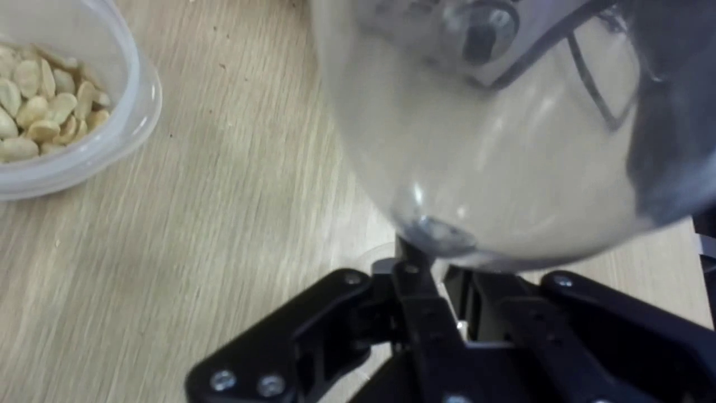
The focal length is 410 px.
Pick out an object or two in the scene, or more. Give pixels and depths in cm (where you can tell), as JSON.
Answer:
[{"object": "wine glass", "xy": [492, 168]}, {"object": "wooden table", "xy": [223, 223], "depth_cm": 21.2}]

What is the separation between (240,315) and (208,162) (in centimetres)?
8.2

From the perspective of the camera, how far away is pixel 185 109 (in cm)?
22.3

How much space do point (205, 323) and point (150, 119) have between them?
0.106 meters

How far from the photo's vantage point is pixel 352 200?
0.802ft

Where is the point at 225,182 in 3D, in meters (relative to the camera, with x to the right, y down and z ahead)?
(-0.070, -0.011, 0.219)

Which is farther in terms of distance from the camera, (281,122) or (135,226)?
(281,122)

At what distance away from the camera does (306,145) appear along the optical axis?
24.4 centimetres

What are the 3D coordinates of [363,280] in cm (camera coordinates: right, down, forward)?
(0.2, 2.2, 12.0)

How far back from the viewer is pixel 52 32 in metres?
0.177

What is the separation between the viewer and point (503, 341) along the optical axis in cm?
10.3

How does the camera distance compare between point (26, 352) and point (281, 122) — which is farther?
point (281, 122)

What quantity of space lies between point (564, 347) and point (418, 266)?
1.99 inches

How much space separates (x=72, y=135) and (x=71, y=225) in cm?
4.1

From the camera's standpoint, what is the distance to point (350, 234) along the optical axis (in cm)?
23.8

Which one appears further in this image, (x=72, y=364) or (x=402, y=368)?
(x=72, y=364)

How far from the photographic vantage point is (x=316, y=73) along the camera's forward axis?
0.261 meters

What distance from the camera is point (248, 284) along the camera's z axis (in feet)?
0.682
